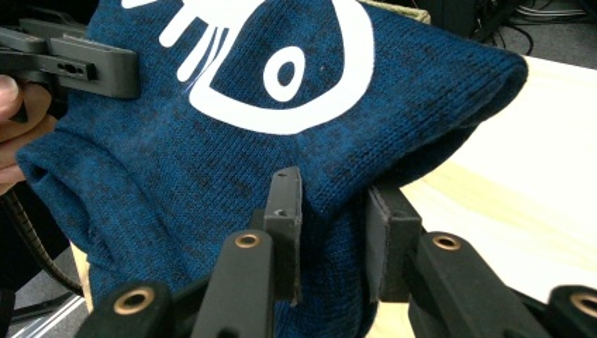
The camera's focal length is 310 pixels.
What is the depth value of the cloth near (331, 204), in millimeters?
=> Looks like 87 mm.
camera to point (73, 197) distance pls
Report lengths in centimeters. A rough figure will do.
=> It's 17 cm away.
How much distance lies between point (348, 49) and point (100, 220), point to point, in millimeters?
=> About 144 mm.
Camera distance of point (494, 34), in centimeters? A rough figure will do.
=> Looks like 141 cm.
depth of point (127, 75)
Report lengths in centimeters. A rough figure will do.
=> 16 cm from the camera.
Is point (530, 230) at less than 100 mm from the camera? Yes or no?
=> No.
